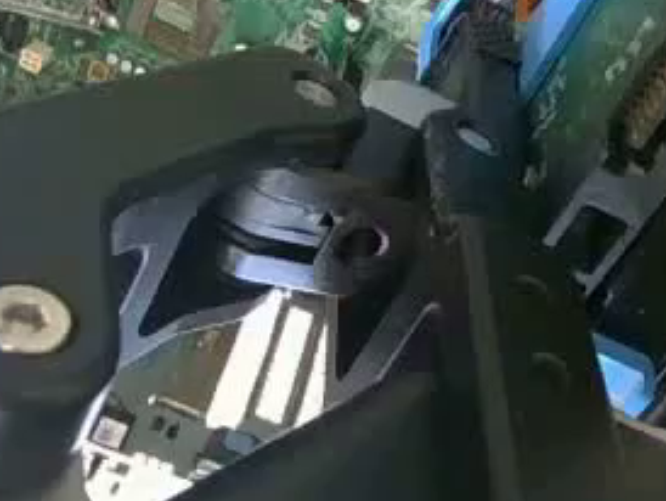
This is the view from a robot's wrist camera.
Depth of the spot at column 616, row 307 minus depth of the spot at column 285, row 465?
0.06 metres
Tell me the distance from the camera to the spot at column 212, row 178.
0.10 metres
Estimate depth: the spot at column 659, row 295.
0.12 metres
Which would the camera see as farther away: the spot at column 582, row 358 or the spot at column 239, row 334?
the spot at column 239, row 334
If I'm looking through this camera, how far away is the spot at column 662, row 98?
0.12 metres
What's the straight distance from the spot at column 659, row 295 over to the spot at column 212, row 178?
0.06 metres
